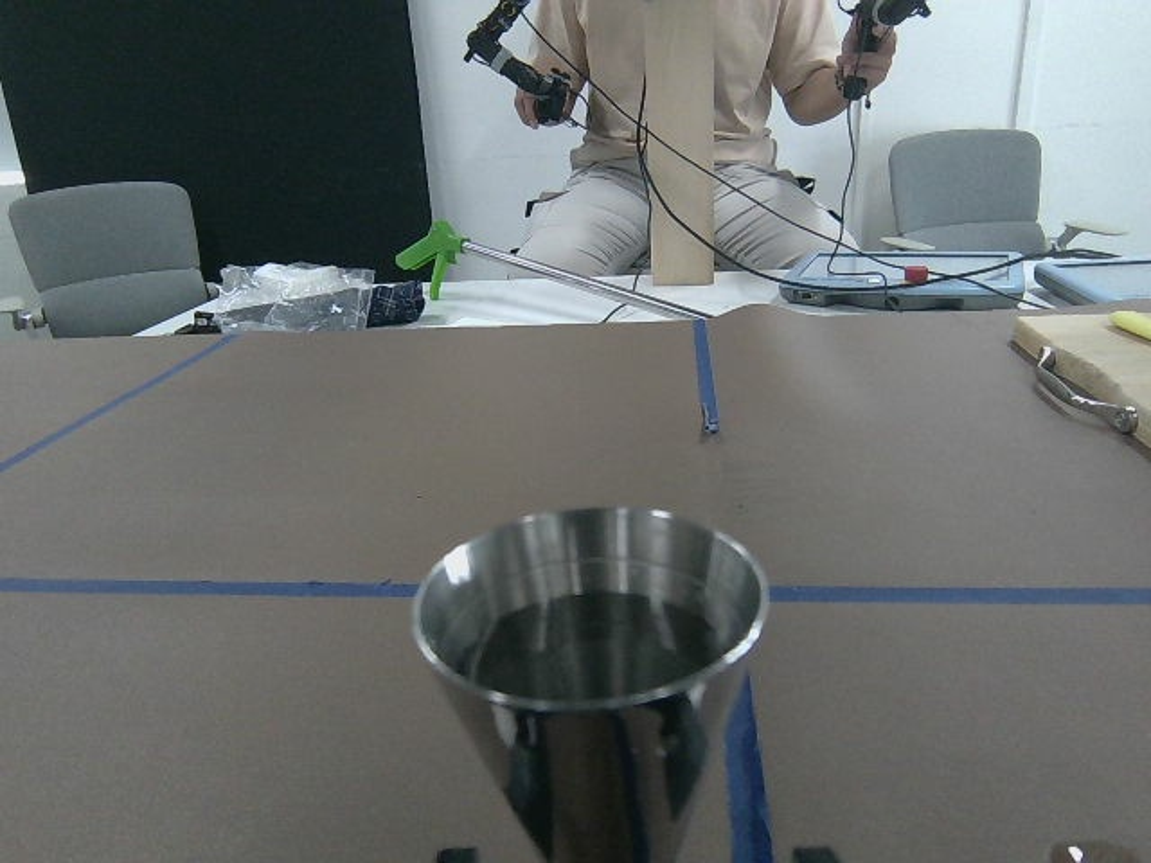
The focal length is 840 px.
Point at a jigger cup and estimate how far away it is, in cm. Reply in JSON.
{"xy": [585, 637], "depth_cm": 13.3}
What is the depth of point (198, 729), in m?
0.266
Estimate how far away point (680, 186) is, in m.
1.213
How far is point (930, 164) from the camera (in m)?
2.248
